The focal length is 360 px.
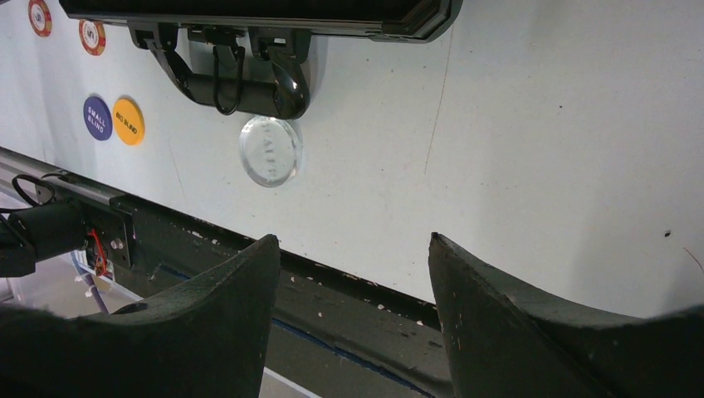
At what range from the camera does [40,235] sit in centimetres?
39.3

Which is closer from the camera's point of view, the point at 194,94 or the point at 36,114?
the point at 194,94

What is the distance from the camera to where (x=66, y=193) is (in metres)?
0.443

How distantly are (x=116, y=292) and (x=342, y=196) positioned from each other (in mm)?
387

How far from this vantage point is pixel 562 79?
0.188m

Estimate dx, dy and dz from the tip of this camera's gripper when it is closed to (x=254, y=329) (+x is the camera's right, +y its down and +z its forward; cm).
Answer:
(-3.1, 2.3, -3.8)

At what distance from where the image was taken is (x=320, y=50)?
24.8 centimetres

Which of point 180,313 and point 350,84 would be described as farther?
point 350,84

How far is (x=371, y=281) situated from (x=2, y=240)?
382 mm

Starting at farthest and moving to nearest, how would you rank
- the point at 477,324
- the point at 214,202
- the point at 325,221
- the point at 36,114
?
1. the point at 36,114
2. the point at 214,202
3. the point at 325,221
4. the point at 477,324

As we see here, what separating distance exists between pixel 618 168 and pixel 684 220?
0.040 metres

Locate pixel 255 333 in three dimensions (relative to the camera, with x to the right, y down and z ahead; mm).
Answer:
(-31, 42, 111)

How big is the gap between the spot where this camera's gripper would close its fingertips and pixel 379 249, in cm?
12.1

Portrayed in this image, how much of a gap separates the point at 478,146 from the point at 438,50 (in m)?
0.062

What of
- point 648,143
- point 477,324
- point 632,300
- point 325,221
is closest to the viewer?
point 477,324

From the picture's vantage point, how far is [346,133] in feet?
0.838

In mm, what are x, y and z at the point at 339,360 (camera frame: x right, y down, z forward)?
(-13, 140, 311)

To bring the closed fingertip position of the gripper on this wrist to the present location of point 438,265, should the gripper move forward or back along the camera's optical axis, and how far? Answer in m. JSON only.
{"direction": "back", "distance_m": 0.019}

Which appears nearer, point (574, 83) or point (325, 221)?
point (574, 83)

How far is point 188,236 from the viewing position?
14.55 inches

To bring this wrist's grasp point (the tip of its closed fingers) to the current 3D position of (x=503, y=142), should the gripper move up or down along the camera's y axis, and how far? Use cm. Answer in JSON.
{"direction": "up", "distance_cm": 5.1}

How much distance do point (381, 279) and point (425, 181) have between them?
86 millimetres

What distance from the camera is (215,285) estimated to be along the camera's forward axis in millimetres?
90

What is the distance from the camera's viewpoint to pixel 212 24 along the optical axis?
22.5 centimetres

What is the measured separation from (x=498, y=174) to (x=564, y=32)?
8.1cm

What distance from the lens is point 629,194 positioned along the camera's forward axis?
18.7 cm

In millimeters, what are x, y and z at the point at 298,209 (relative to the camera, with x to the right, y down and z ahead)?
(-46, 7, 294)
